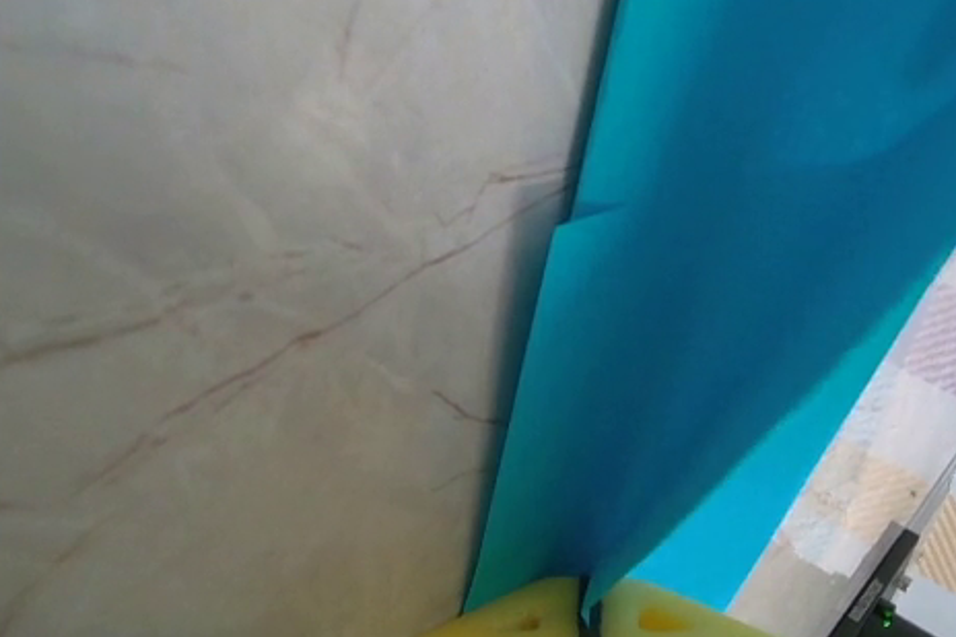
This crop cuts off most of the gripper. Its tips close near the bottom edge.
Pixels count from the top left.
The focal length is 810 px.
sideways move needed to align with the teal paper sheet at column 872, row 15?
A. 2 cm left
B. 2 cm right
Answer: B.
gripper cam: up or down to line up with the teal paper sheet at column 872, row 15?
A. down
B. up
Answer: B.
